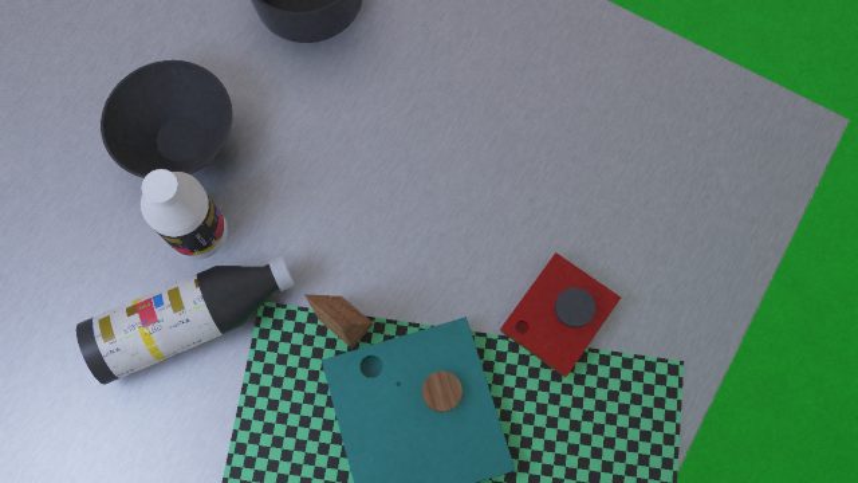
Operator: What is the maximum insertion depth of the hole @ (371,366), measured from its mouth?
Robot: 0.014 metres
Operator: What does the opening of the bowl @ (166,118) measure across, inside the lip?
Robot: 0.121 metres
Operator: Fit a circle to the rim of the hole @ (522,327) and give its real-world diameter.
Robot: 0.012 metres
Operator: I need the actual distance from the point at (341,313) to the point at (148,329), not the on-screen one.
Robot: 0.170 metres
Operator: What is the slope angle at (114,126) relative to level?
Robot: 58°
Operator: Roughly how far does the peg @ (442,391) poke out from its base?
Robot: 0.007 metres
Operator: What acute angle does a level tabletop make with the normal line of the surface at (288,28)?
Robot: 3°
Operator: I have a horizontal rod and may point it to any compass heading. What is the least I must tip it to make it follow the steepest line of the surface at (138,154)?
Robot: 50°
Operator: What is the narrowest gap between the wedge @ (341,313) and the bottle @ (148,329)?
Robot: 0.034 metres
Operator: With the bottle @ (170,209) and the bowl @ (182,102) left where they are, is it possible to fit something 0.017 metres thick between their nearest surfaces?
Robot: Nope
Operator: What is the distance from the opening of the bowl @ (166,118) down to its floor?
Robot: 0.047 metres
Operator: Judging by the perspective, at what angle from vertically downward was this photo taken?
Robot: 17°
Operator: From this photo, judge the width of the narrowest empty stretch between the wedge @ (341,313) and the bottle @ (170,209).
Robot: 0.122 metres
